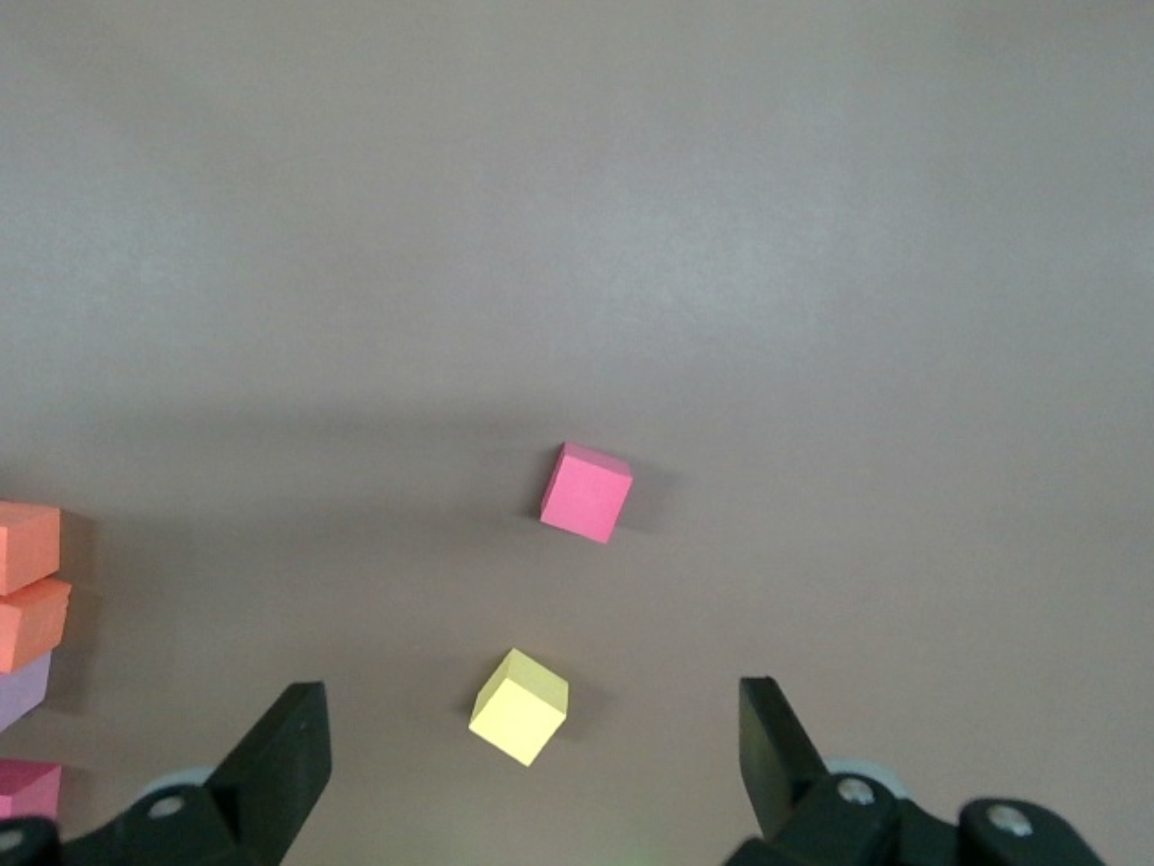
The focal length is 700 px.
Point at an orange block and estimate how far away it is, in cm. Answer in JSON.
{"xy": [33, 612], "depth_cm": 60.0}
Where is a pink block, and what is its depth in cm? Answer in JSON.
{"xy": [590, 482], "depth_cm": 56.7}
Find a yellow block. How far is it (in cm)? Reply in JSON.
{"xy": [523, 702], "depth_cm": 59.7}
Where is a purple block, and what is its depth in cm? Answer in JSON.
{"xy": [33, 686], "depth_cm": 63.7}
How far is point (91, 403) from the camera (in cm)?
61.4
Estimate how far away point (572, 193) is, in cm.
58.8
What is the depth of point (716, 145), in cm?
58.2
